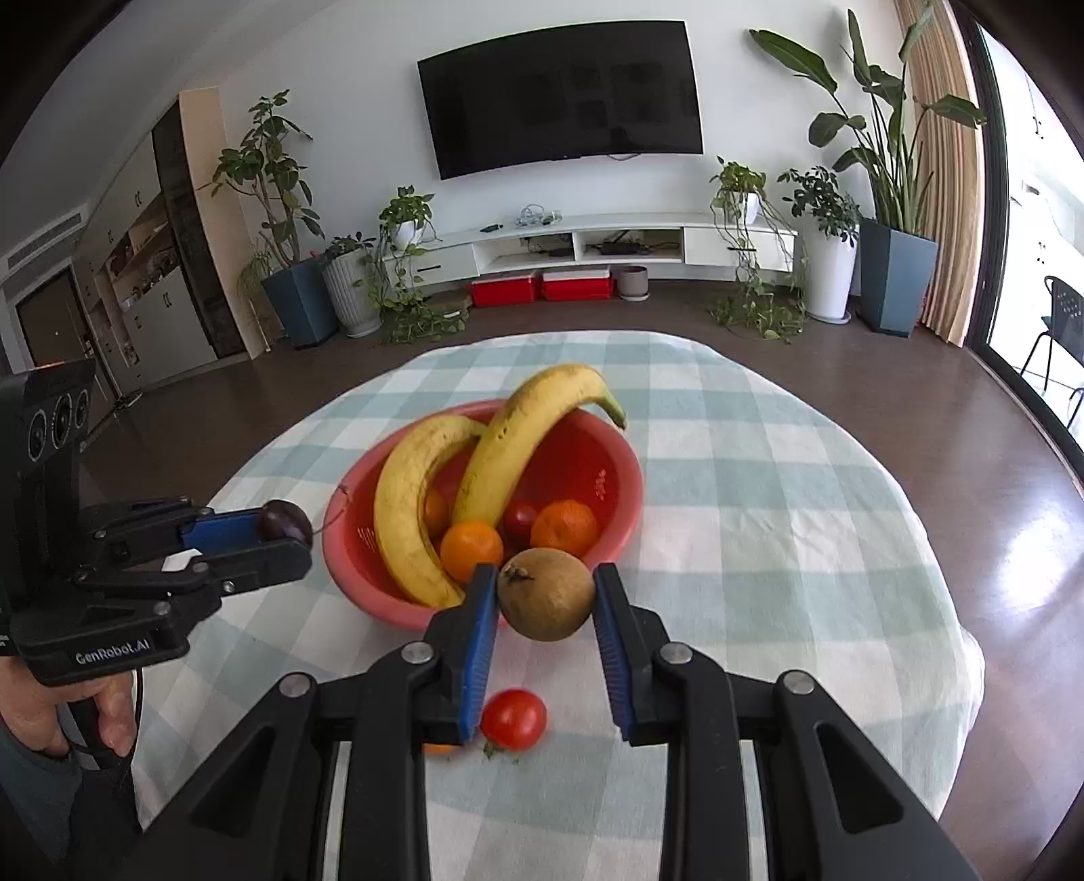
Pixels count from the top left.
Input: Work out how far the brown round fruit at x=546, y=593 is from the red tomato at x=513, y=719.
Output: 102 millimeters
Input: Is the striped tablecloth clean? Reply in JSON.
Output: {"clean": true, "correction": "The tablecloth is checked, not striped."}
Input: Which one is deeper in the image, the brown round fruit at x=546, y=593 or the bowl at x=620, y=488?
Output: the bowl
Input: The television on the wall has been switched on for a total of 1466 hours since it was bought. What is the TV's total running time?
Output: 1466 hours
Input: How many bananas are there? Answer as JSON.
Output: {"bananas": 2}
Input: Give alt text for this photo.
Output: Two black grippers hold round fruits by a bowl of fruit on a checked tablecloth in a living room.
Input: Width of the brown round fruit at x=546, y=593 please.
Output: 26 millimeters
